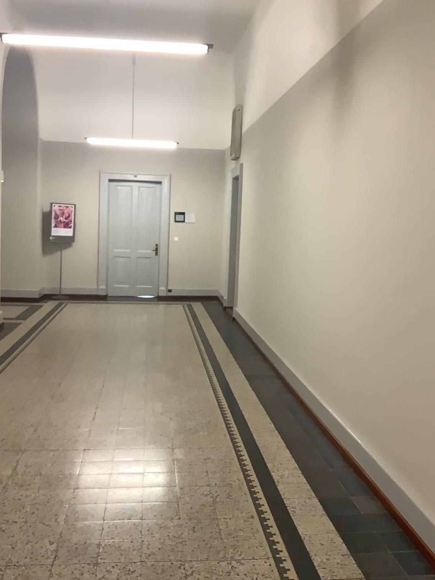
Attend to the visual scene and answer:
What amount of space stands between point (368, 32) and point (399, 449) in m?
2.65

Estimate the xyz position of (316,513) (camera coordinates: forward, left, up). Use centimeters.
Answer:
(339, -53, -120)

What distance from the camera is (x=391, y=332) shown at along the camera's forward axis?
141 inches

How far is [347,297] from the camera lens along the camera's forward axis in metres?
4.37

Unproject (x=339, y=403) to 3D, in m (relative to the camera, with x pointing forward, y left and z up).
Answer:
(4.55, -0.89, -0.83)

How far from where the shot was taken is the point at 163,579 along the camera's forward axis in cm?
277

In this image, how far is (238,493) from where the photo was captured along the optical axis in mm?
3632

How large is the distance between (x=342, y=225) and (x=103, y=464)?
92.4 inches

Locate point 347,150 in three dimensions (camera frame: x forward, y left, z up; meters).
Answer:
(4.41, -0.95, 1.01)

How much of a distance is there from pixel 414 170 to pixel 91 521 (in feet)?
8.22

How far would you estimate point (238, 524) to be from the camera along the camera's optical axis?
10.7 ft

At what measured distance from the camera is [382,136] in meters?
3.75

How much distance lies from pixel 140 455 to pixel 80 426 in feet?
2.33

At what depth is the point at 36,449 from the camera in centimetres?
415

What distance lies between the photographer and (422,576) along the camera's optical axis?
2851 millimetres

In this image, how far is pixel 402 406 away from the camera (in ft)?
11.1

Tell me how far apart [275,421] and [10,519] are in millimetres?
2314
